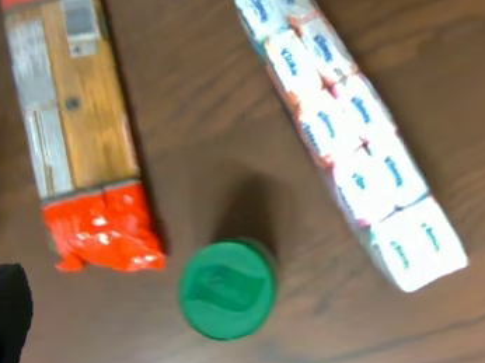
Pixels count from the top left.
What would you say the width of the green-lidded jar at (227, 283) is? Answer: Roughly 6.5 centimetres
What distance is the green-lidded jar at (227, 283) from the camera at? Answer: Roughly 31.1 centimetres
